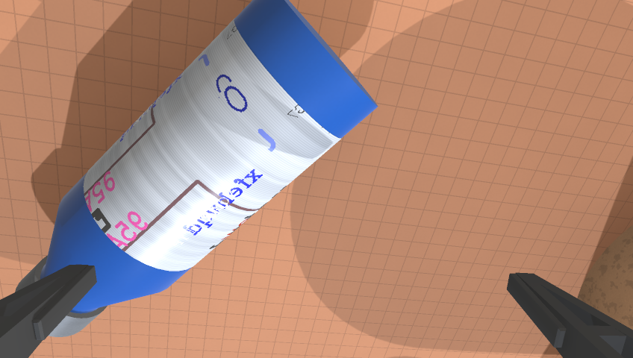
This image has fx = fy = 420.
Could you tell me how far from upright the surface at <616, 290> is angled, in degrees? 13
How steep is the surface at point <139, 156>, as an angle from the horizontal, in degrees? 47
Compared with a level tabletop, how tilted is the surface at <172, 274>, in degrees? 44
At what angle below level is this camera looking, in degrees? 61
